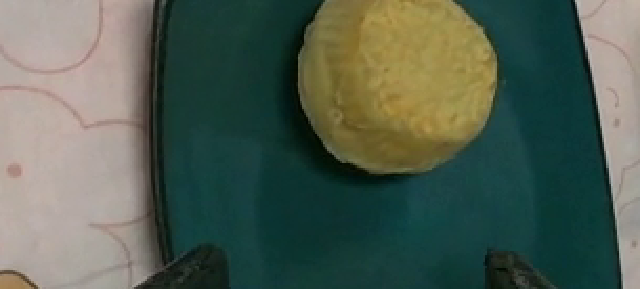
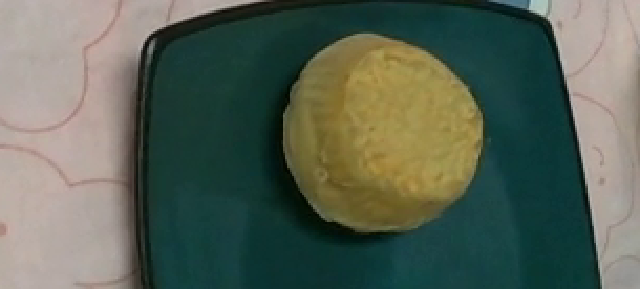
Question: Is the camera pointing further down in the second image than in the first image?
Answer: no

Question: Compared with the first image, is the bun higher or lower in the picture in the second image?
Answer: lower

